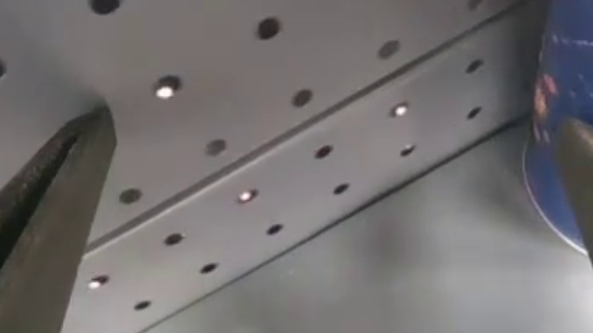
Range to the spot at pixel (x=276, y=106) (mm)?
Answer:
138
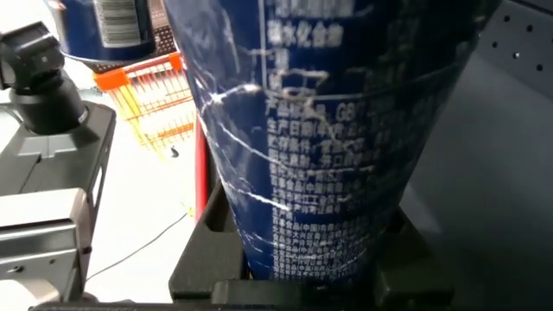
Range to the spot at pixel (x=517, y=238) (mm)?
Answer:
177
